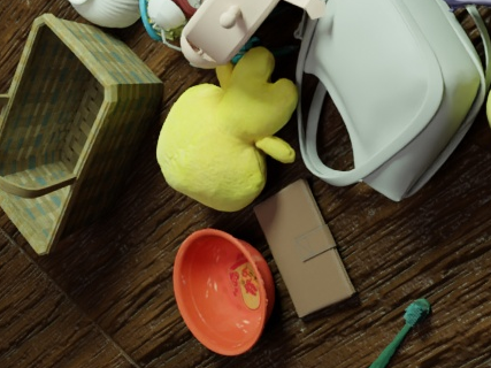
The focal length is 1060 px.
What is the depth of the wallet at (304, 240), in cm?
104.0
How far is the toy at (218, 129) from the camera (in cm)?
104.2
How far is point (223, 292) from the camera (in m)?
1.067
